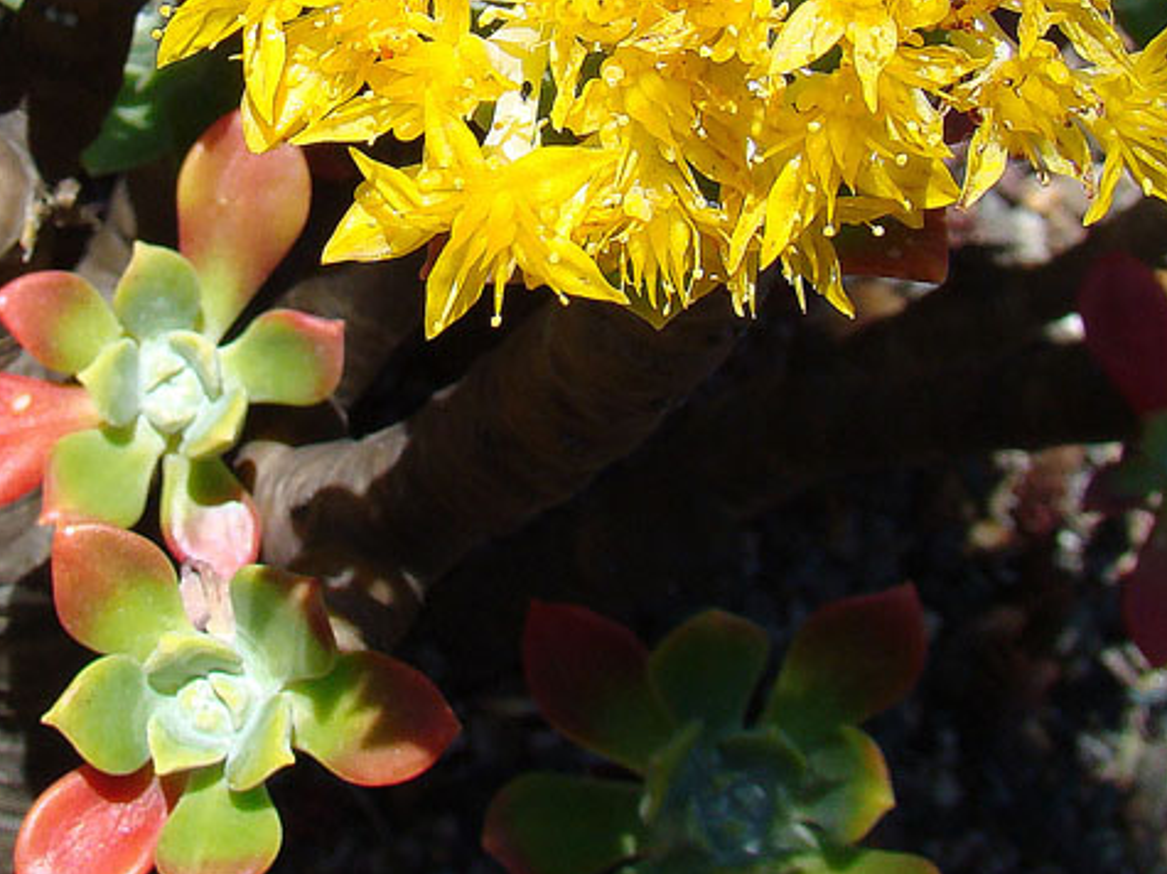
### What's the fleshy leaf located at x=237, y=214's width? Tell me briefly.
0.014 metres or so.

### Compared to 0.032 metres, is the thick branch located at x=480, y=455 wider? (yes/no)
no

